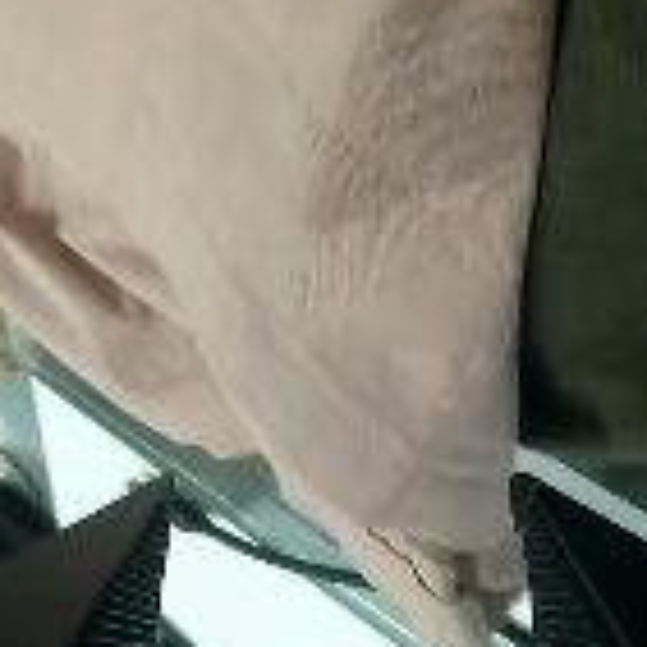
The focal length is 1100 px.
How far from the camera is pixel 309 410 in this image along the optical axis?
18.8 cm

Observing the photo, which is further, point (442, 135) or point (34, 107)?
point (34, 107)

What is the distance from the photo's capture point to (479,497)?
18.5cm

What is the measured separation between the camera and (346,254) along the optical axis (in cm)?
17.5

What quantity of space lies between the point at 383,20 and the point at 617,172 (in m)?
0.039

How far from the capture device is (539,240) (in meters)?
0.162

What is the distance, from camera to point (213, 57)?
20.0cm

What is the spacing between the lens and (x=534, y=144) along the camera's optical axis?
15.6cm

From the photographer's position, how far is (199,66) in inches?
8.04

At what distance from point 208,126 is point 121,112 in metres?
0.043

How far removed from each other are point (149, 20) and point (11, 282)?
12.4cm

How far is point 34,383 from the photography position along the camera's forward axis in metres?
0.400

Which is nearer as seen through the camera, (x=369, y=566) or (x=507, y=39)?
(x=507, y=39)

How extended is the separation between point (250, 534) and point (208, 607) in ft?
0.213

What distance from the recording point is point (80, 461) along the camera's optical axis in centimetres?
40.9

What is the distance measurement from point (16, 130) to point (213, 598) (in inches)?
7.08

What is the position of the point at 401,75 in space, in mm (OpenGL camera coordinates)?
(11, 36, -159)

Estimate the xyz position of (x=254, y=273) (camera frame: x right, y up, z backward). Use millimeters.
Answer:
(-12, 9, -189)

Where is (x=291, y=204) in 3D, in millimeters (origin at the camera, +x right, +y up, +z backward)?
(-5, 19, -180)
